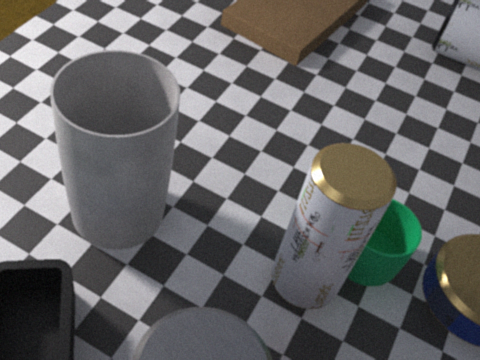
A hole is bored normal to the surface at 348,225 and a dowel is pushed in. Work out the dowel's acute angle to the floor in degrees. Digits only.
0
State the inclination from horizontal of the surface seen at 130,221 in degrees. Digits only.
87
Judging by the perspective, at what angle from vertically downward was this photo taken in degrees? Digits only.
41
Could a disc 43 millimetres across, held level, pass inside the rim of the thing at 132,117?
yes
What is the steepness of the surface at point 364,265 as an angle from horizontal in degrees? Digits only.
88
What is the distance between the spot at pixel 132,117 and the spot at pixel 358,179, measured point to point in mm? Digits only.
185
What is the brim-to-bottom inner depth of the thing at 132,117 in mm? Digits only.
126
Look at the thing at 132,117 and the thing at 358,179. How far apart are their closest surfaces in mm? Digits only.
92
